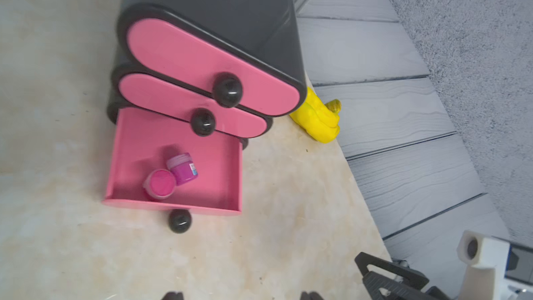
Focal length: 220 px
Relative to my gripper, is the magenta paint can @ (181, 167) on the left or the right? Left
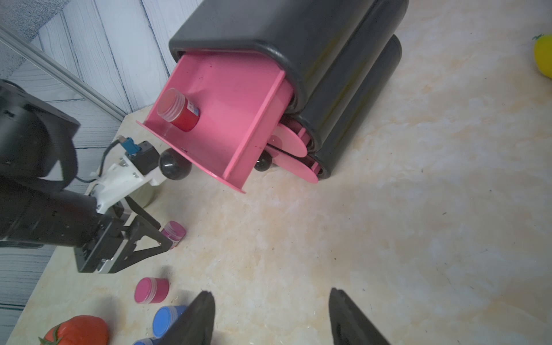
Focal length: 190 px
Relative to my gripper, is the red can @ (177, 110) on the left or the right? Left
